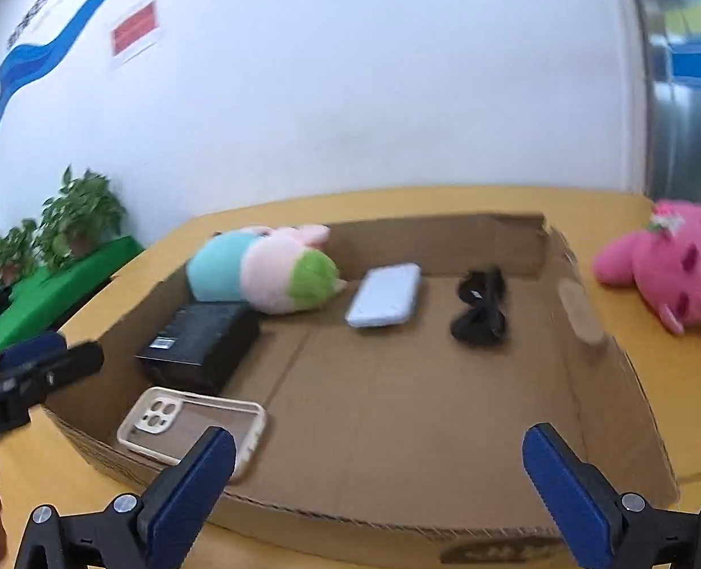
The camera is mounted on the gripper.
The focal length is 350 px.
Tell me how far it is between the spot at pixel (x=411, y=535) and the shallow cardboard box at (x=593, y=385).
roughly 17.5 cm
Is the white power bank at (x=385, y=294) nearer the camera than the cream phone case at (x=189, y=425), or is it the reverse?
the cream phone case
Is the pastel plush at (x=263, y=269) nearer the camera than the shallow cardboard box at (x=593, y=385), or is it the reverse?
the shallow cardboard box
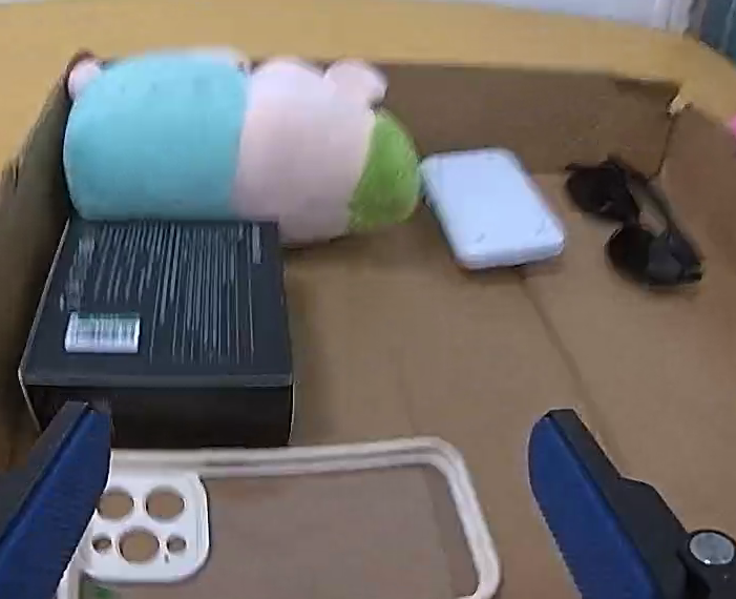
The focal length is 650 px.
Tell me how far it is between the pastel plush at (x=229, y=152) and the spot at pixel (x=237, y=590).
roughly 19.2 cm
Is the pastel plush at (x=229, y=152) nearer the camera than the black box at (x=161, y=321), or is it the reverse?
the black box
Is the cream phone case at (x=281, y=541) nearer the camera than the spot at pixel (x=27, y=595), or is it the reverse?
the spot at pixel (x=27, y=595)
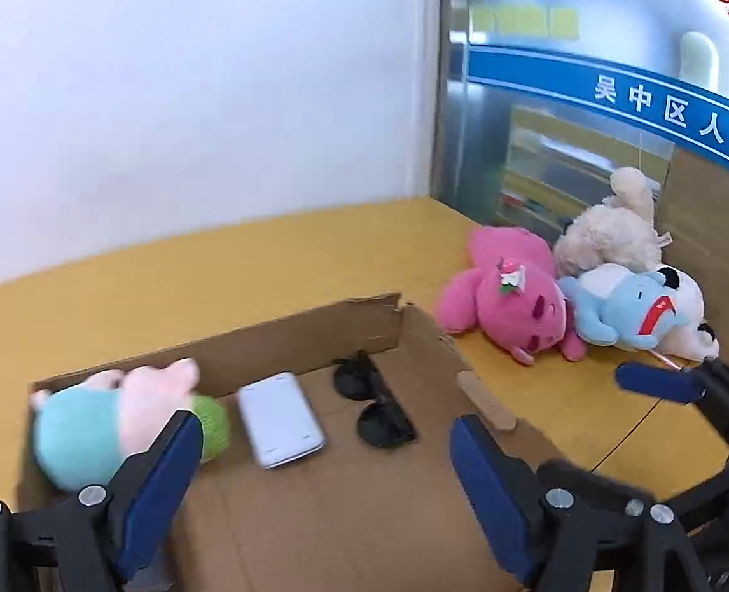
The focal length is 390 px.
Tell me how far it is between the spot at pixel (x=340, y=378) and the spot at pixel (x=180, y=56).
roughly 66.7 cm
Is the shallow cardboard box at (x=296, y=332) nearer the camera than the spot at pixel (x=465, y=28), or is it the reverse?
the shallow cardboard box at (x=296, y=332)
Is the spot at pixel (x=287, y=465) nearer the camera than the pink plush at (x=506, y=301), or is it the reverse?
the spot at pixel (x=287, y=465)
